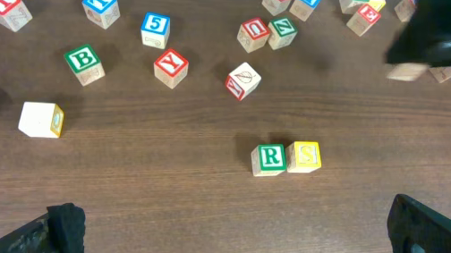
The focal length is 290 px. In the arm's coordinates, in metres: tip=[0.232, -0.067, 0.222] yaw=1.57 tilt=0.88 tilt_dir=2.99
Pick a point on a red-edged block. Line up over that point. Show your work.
Red-edged block: at (4, 0)
Where the gripper would land: (186, 233)
Error right in the image ≈ -0.229 m
Error up in the image ≈ 0.250 m
Image right, in the arm's axes = (cos(yaw), sin(yaw)) = (cos(1.57), sin(1.57)) = (0.001, 1.000)
Image up, in the arm's axes = (-sin(yaw), cos(yaw)) = (-1.000, 0.001)
Move = error right × image right + error up × image up = -0.229 × (0.001, 1.000) + 0.250 × (-1.000, 0.001) = (-0.250, -0.229) m
New position = tip + move = (0.232, -0.067) + (-0.250, -0.229) = (-0.018, -0.296) m
Distance to move = √((-0.250)² + (-0.229)²) = 0.339 m
Lined up before moving (within 0.02 m)? 0.339 ≥ 0.02, so no
